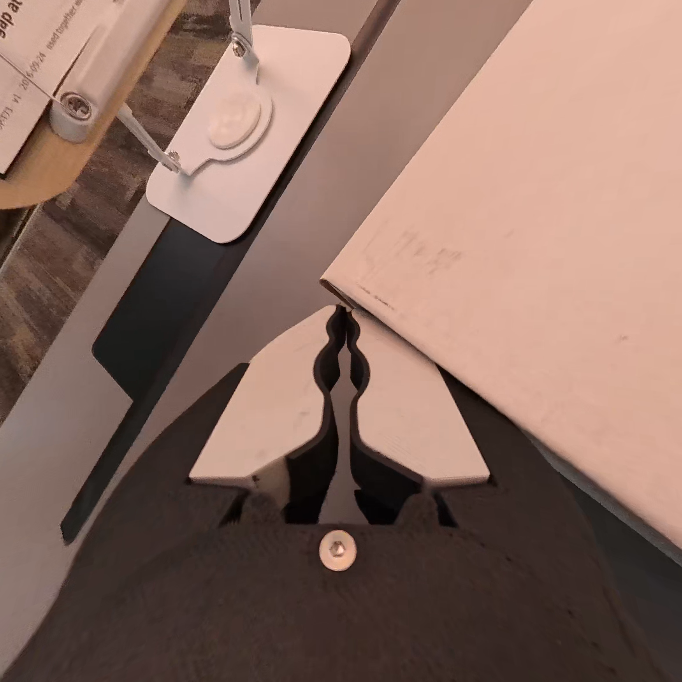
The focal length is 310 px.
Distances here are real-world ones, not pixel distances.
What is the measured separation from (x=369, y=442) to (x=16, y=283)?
2657 mm

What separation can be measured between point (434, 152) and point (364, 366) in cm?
8.2

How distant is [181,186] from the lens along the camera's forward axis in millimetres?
328

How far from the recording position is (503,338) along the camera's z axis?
0.09 metres

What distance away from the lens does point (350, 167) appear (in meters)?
0.26

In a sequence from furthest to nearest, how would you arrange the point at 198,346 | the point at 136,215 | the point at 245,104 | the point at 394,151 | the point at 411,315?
1. the point at 136,215
2. the point at 245,104
3. the point at 198,346
4. the point at 394,151
5. the point at 411,315

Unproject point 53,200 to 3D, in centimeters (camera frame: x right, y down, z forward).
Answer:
(-172.3, -84.8, 190.6)

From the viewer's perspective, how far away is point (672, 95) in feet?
0.27

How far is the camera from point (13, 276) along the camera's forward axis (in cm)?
192.0

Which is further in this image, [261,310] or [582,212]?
[261,310]

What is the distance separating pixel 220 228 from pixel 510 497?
1.010 feet

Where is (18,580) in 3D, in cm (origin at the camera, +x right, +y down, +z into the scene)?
(-30.4, 22.6, 31.0)

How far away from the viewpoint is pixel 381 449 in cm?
7.0

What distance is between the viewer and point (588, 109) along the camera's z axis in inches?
3.54

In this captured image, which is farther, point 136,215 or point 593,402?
point 136,215

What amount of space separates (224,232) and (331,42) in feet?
0.67

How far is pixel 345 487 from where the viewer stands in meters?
0.21

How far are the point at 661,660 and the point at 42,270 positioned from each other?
8.282ft

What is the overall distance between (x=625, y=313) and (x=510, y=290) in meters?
0.03

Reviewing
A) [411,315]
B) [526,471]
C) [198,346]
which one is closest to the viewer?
[526,471]

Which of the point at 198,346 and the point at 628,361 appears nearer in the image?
the point at 628,361

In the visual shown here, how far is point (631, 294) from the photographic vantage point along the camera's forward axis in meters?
0.07

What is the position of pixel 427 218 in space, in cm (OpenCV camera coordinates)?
(3.0, -4.2, 10.6)
